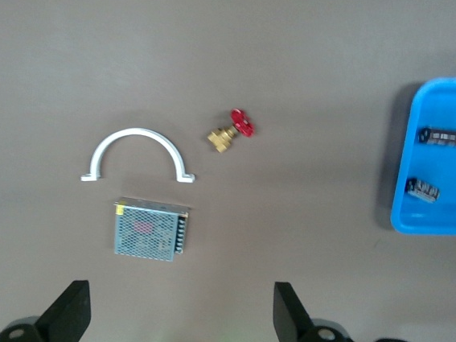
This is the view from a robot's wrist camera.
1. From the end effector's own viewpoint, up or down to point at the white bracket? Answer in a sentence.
Seen from the hand camera, aiming at the white bracket calls for a shift up.
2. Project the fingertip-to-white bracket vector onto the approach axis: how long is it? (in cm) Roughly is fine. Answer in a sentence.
In the gripper's forward direction, the gap from the tips to the white bracket measures 39 cm.
